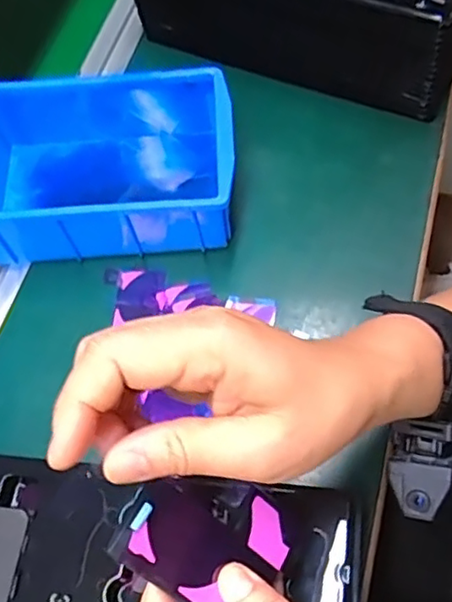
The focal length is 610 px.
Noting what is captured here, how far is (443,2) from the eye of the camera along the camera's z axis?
0.45 meters

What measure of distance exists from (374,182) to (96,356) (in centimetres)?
37.1

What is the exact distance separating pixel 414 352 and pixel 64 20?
0.99m

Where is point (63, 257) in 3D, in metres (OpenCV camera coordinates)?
(-0.122, -0.032, 0.495)

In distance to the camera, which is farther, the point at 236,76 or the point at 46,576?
the point at 236,76

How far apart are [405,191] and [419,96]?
81 mm

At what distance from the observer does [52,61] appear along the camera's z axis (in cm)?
114.0

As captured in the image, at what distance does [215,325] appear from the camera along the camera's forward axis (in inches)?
8.85

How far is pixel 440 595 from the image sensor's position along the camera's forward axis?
464 mm

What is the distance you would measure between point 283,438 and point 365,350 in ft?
0.20

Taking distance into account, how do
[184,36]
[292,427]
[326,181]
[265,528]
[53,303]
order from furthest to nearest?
[184,36] → [326,181] → [53,303] → [265,528] → [292,427]

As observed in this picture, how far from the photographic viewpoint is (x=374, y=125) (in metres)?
0.53

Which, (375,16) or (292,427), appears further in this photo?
(375,16)

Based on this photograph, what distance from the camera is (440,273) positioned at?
1112 millimetres

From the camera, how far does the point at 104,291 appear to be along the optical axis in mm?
478

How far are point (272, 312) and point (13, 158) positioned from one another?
10.29 inches

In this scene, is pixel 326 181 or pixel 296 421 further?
pixel 326 181

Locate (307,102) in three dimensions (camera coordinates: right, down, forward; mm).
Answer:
(74, -171, 548)

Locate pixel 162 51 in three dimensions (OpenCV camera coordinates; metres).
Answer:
(-0.057, -0.237, 0.627)

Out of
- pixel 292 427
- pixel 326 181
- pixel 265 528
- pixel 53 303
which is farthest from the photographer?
pixel 326 181

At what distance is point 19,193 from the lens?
0.53 m

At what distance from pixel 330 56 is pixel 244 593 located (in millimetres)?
453

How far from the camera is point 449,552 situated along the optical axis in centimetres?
47.0
